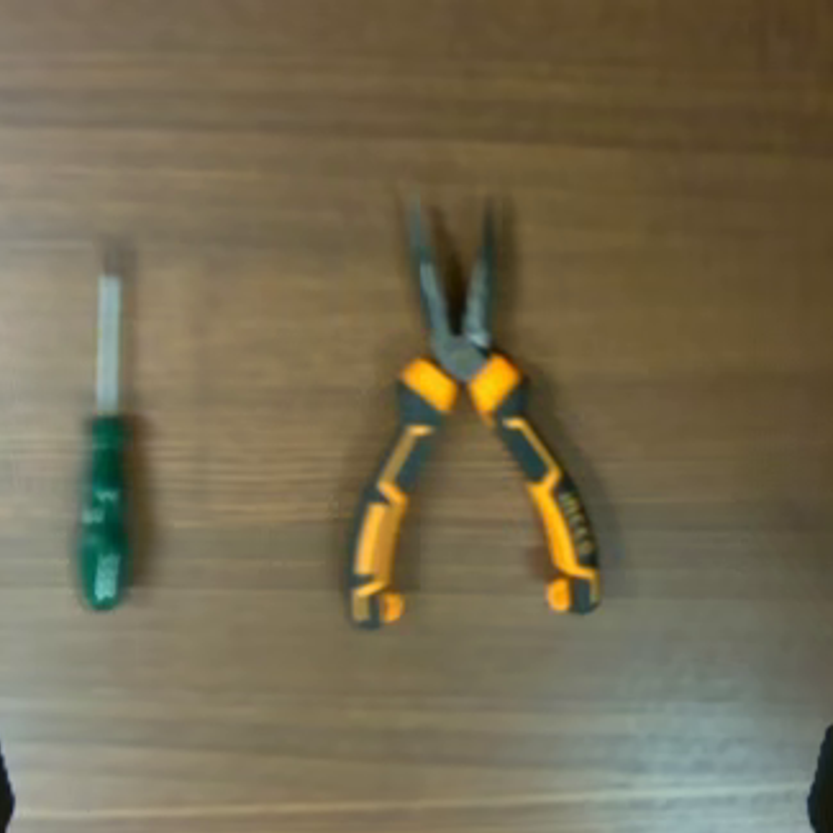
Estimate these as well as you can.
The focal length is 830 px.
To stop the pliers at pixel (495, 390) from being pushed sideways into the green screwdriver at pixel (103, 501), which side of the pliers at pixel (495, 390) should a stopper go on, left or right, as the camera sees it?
left
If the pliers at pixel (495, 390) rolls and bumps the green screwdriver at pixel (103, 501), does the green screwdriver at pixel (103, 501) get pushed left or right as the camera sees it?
left
